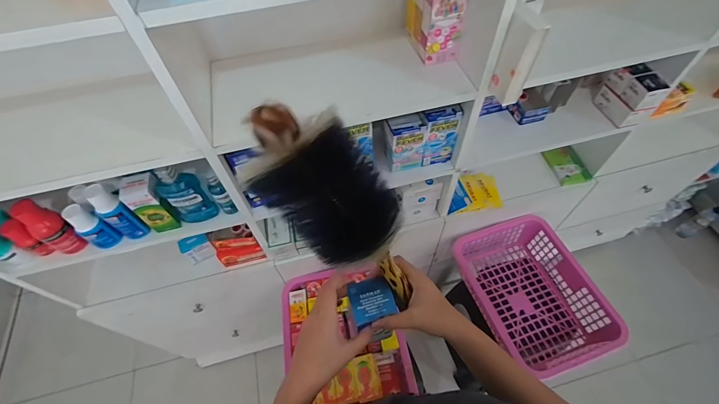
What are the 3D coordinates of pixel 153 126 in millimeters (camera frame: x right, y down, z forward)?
(-382, -140, 626)

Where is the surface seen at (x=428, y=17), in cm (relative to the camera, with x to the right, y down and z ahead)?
(11.9, -32.0, 58.7)

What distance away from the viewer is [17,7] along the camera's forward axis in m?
0.688

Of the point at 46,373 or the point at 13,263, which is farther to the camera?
the point at 46,373

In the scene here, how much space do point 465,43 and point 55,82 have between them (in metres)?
0.752

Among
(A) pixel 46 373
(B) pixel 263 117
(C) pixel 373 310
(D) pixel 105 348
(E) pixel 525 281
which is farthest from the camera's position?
(D) pixel 105 348

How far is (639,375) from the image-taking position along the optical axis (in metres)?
1.307

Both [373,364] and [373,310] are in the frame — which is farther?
[373,364]

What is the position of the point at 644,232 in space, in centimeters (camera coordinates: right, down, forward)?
(128.3, 13.9, 152.1)

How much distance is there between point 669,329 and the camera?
1.388 metres

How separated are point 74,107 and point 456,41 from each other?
72.6 centimetres

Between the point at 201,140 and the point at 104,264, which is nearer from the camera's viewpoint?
the point at 201,140

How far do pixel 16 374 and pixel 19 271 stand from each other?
49.92 inches

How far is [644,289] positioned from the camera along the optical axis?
1493mm

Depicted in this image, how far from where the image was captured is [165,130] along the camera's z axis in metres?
0.624

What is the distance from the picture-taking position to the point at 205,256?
2.931ft

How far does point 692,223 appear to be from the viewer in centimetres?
152.9

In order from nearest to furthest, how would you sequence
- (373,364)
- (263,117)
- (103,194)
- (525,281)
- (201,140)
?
(263,117), (201,140), (103,194), (373,364), (525,281)

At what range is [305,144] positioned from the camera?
334mm

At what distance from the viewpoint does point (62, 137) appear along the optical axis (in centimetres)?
60.0

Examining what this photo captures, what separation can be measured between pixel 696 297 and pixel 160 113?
6.845 ft

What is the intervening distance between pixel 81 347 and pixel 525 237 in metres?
2.100

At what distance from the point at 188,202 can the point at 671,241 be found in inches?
78.58
